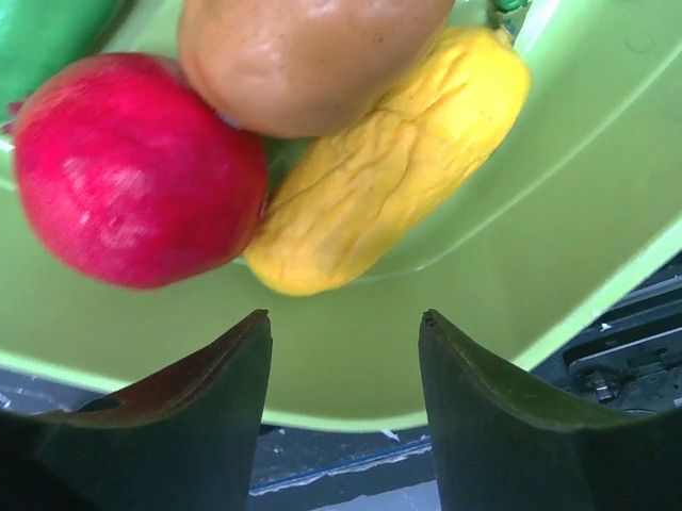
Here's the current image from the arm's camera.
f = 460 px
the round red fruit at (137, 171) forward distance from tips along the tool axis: 0.015 meters
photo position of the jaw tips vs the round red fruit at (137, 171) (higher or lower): lower
